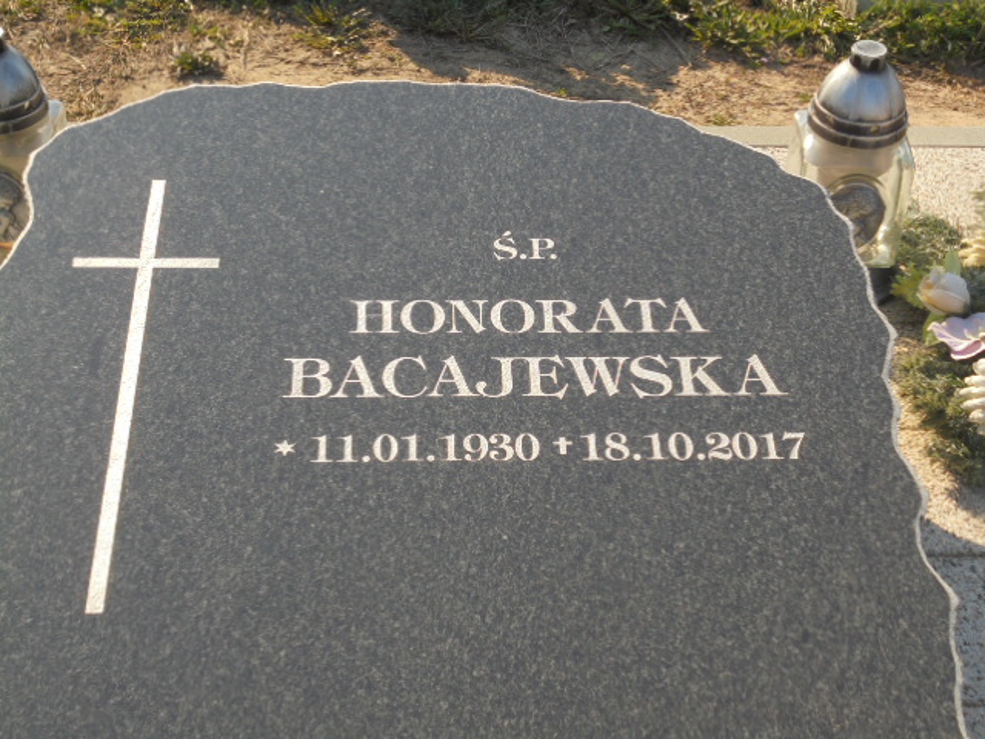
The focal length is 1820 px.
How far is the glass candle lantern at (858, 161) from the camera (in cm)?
204.0
